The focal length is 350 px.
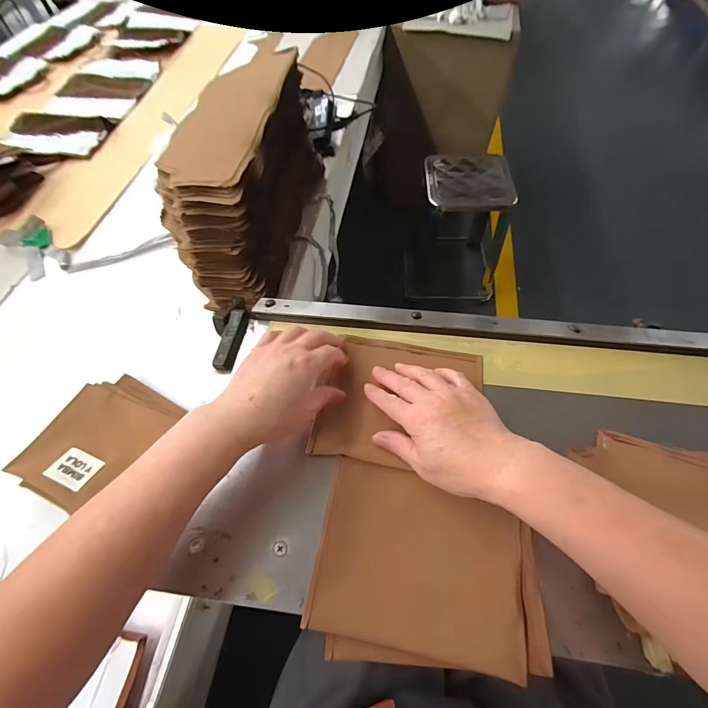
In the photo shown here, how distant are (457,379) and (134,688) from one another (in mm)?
449

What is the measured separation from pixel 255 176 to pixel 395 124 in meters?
1.334

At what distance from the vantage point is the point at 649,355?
1.277 ft

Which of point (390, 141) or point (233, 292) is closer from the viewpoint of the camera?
point (233, 292)

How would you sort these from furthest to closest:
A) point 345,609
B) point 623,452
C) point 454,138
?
point 454,138
point 623,452
point 345,609

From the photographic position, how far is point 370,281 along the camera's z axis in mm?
2009

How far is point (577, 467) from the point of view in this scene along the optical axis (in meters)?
0.256

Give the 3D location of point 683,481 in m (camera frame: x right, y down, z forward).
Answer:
(0.294, 0.114, 0.314)

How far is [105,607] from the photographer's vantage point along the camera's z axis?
0.732 feet

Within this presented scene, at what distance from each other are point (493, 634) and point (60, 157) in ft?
4.038

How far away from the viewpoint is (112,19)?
4.237ft

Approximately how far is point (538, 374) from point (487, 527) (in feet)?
0.601

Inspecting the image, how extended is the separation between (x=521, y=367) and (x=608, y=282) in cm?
221.8

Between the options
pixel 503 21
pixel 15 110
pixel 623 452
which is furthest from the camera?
pixel 503 21

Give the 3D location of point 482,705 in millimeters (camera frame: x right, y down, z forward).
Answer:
(135, 371, 371)

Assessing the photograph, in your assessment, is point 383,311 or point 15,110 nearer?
point 383,311

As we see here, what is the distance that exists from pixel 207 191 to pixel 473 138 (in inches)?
58.18

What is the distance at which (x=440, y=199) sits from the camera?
3.841 feet

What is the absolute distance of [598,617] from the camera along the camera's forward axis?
27.6 cm

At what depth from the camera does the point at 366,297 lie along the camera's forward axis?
2048 mm

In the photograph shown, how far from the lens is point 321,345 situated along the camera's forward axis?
353mm

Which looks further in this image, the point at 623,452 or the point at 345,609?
the point at 623,452

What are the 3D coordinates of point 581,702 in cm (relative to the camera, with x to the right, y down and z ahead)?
(23.6, 36.2, 36.6)
